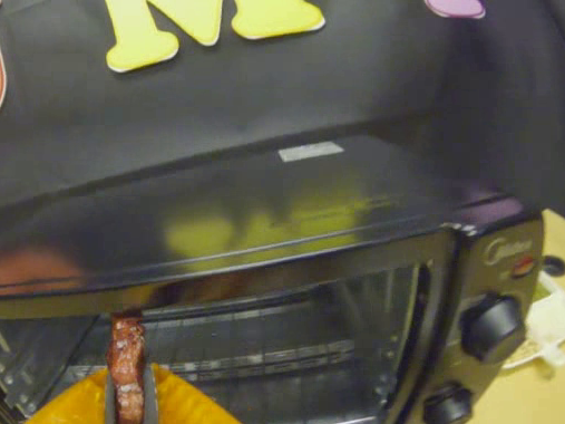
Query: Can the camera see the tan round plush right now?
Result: No
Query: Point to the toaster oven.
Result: <235, 311>
